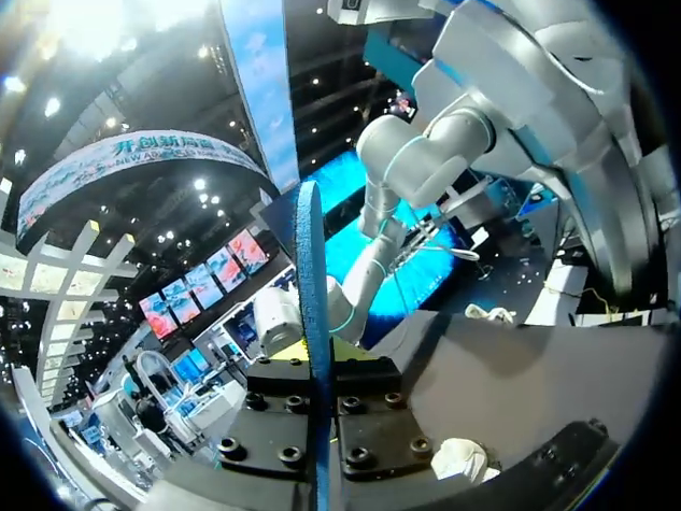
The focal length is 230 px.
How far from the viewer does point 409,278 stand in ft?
7.703

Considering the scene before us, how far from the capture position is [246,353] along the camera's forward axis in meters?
5.725

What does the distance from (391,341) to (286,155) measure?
5.424 meters

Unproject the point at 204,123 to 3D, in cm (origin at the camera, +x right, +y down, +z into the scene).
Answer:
(-264.8, -261.0, 333.8)

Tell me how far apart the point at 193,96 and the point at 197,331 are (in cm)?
622.0

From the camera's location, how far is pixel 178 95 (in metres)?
2.383

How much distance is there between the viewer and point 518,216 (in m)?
0.910

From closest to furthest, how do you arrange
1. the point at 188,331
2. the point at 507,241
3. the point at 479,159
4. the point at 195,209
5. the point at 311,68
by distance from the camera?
the point at 479,159, the point at 507,241, the point at 311,68, the point at 195,209, the point at 188,331

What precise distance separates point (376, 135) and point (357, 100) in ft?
21.807

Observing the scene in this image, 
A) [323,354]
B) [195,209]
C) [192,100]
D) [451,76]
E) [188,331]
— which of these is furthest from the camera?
[188,331]

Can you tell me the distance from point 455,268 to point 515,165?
2.344 meters

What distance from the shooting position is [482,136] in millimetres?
370

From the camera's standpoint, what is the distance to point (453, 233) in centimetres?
241.1

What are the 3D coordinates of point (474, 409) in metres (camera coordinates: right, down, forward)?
(0.261, 0.295, 0.306)

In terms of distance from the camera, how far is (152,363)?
367.0cm

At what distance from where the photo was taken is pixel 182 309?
564.0 cm

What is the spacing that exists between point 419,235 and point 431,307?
0.846 meters

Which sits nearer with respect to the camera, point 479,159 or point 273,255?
point 479,159

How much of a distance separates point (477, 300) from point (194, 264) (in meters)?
7.135

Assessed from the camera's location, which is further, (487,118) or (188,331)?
(188,331)

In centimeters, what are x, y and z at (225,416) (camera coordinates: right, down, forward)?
(-234.8, 335.0, 338.0)

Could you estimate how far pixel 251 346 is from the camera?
5791 millimetres

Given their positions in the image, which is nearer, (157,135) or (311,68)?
(157,135)
